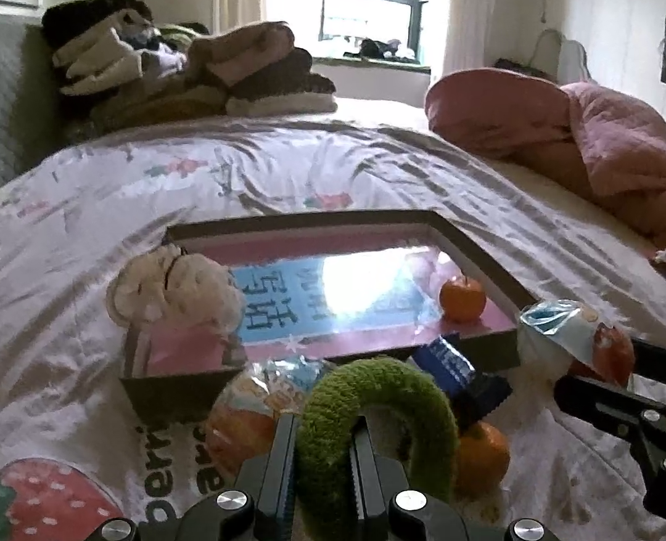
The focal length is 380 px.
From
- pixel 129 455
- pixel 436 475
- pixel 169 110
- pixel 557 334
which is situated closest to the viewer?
pixel 436 475

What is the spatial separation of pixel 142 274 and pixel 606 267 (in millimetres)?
500

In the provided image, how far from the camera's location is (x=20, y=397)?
198 millimetres

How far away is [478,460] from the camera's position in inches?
6.45

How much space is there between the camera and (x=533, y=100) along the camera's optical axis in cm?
80.1

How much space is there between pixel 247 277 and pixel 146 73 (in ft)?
3.745

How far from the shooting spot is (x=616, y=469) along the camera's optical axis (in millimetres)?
171

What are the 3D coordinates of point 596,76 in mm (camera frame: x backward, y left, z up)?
(-2062, -1923, 1540)

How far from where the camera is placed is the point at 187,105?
45.43 inches

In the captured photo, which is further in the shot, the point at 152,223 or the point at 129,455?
the point at 152,223

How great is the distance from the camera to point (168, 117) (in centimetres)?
113.9

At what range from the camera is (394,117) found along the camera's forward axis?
1191 mm

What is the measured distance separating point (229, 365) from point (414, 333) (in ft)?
0.452

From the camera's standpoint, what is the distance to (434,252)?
401 mm

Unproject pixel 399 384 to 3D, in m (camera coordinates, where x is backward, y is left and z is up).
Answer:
(-0.122, -0.023, -0.038)

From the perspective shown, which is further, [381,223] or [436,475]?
[381,223]

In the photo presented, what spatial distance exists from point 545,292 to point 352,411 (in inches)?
12.97

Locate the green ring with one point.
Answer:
(382, 441)
